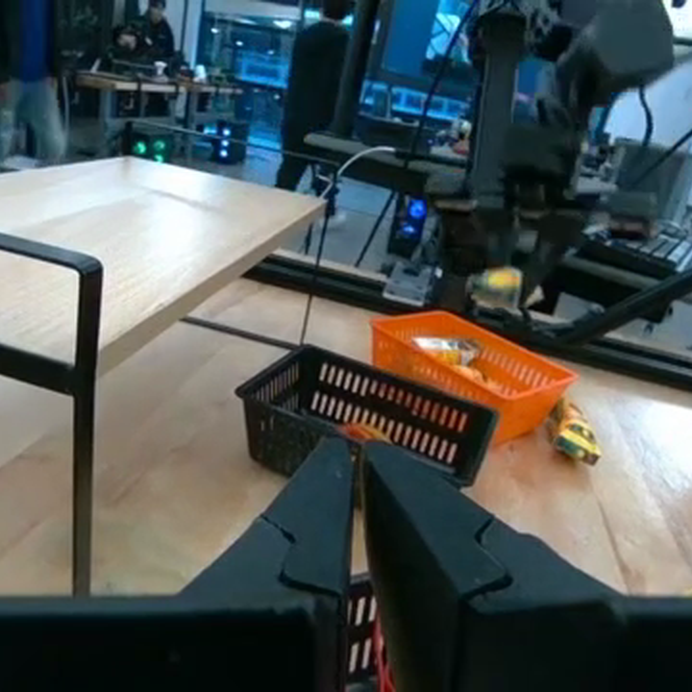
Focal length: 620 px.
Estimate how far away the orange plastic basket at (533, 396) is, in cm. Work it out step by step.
Physical size: about 16.1 cm
Opposite edges: (373, 330), (546, 413)
Size in the image = sqrt((546 - 373)^2 + (413 - 330)^2) = 192 px
Distance = focal length * physical size / size in the image = 620 * 16.1 / 192 = 52.0 cm
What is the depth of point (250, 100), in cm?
388.7
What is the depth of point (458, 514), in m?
0.08
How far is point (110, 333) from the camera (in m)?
0.23
